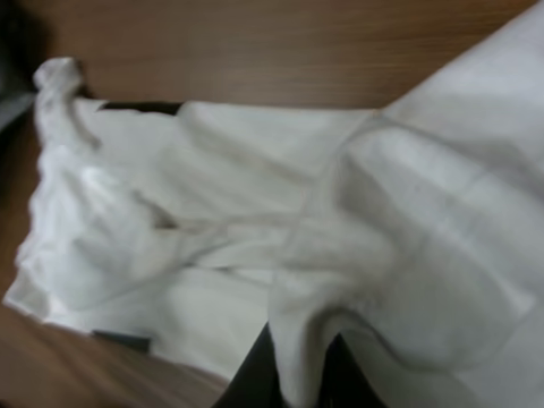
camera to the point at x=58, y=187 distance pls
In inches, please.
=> approximately 14.7 inches
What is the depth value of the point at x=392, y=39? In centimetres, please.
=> approximately 20.4 centimetres
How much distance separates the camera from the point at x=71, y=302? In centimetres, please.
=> approximately 34.8 centimetres
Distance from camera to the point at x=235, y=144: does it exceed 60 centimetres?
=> nope
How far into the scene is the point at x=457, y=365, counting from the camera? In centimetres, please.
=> approximately 16.3 centimetres
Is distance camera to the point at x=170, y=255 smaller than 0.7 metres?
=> yep
